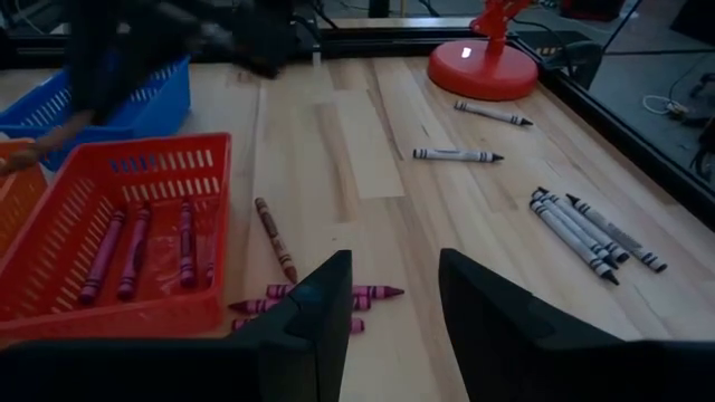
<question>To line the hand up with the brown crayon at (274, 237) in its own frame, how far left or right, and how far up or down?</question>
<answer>Left by 7.9 cm and down by 6.8 cm.</answer>
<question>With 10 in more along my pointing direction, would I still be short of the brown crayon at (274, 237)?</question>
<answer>No.</answer>
